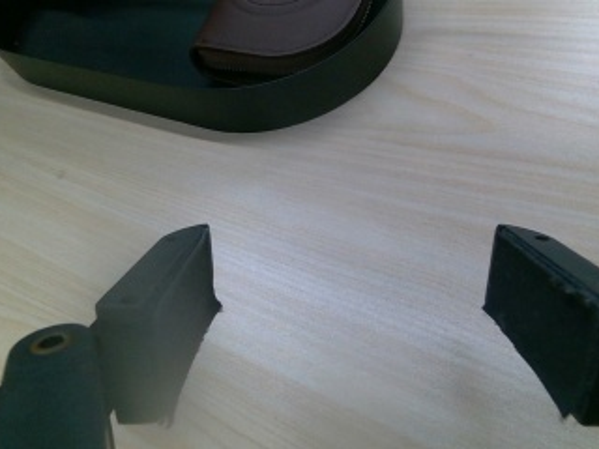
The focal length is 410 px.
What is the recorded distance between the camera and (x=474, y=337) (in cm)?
14.0

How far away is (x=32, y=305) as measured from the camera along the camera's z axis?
7.41 inches

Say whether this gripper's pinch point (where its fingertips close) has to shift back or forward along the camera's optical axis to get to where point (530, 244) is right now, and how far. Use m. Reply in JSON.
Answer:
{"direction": "back", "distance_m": 0.030}

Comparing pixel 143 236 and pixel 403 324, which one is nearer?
pixel 403 324

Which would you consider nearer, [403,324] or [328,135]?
[403,324]

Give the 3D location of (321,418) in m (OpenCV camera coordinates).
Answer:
(0.007, 0.066, 0.139)

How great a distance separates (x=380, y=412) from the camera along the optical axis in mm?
135

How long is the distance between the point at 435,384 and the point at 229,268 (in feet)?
0.30

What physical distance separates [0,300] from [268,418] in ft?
0.47

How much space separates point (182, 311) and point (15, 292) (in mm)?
157

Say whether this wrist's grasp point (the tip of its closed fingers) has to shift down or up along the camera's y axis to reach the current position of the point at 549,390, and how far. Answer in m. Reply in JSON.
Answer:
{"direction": "down", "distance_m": 0.026}

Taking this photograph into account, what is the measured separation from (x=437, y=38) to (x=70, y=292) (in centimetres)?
22.2

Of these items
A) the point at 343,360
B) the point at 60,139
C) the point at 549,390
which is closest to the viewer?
the point at 549,390

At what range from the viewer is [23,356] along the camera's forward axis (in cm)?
6.3

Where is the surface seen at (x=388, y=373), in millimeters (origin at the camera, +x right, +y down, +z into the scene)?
(31, 52, 141)

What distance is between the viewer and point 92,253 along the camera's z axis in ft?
0.64

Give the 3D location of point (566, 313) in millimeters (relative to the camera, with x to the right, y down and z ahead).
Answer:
(47, 16, 70)

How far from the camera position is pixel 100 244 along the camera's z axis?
0.647 ft

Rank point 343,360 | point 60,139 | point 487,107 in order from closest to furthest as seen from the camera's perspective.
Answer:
point 343,360 < point 487,107 < point 60,139

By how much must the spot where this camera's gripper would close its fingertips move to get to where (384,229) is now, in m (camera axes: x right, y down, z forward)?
(0.023, -0.004, 0.056)

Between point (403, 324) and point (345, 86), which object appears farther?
point (345, 86)

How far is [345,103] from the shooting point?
0.675 ft

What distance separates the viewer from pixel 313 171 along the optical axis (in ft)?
0.62

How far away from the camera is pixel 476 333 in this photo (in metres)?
0.14

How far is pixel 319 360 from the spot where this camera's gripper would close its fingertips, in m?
0.06

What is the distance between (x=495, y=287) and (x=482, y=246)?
66 millimetres
